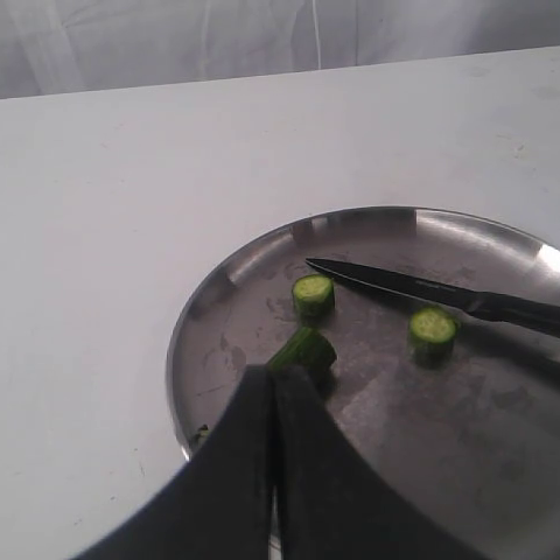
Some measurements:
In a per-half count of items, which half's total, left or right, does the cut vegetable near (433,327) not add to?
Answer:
left
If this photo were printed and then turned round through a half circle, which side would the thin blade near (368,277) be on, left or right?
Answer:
left
